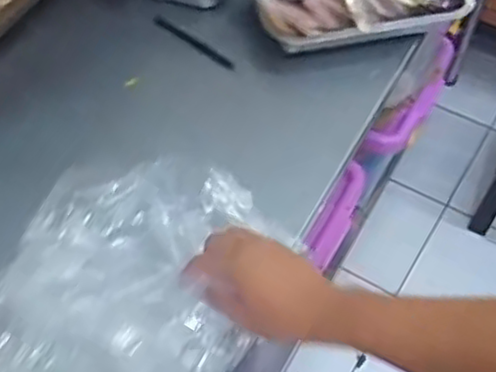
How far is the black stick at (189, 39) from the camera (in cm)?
86.6
